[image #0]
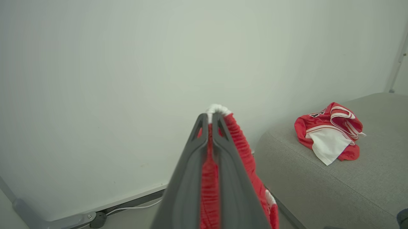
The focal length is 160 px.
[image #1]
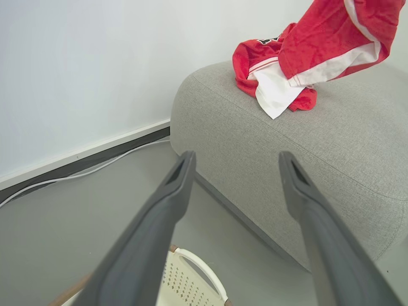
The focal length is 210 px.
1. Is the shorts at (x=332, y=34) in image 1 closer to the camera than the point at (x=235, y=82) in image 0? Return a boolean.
true
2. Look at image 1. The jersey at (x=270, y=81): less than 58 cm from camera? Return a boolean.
true
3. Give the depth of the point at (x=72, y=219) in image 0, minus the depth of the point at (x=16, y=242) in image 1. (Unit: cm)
8.6
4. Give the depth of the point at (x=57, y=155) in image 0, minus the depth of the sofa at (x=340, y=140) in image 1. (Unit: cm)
13.7
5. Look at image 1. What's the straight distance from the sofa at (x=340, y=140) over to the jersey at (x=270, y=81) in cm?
15.8
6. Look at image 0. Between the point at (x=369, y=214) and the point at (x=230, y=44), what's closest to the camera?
point at (x=369, y=214)
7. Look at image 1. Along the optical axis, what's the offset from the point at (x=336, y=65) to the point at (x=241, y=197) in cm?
12.6
